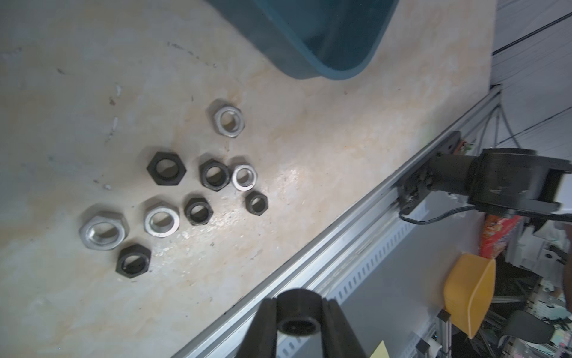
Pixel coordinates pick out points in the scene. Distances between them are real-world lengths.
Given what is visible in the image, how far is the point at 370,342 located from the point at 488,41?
61.0 cm

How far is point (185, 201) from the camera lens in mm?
179

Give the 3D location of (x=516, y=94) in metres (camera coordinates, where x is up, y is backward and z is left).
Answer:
(0.192, -0.479, -0.561)

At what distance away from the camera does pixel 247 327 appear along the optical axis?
23.1 cm

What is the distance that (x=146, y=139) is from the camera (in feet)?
0.517

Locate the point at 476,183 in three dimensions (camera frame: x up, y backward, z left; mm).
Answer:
(-7, -292, -287)

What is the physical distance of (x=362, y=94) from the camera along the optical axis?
10.14 inches

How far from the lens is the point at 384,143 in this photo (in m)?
0.298

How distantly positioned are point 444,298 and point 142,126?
2.659 feet

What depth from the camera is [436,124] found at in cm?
36.2

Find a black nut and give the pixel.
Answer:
[297,323]

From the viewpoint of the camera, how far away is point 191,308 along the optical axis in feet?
0.647

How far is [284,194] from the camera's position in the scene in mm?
228

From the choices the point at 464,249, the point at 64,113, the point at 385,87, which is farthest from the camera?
the point at 464,249

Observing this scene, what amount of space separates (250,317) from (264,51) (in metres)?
0.263

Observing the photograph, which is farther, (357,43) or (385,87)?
(385,87)

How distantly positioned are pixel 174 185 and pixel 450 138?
1.529ft

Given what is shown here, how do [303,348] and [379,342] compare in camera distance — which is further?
[379,342]

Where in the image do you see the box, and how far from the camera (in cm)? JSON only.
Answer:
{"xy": [309, 61], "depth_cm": 13.7}
